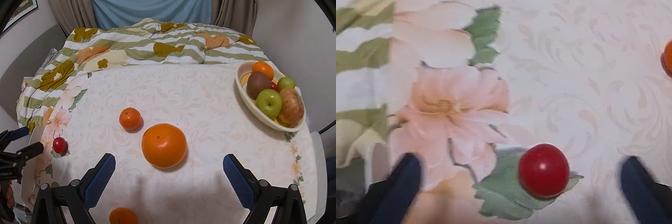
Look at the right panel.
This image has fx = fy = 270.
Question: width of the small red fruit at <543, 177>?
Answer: 3.1 cm

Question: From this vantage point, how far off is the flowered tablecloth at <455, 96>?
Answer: 19.5 cm

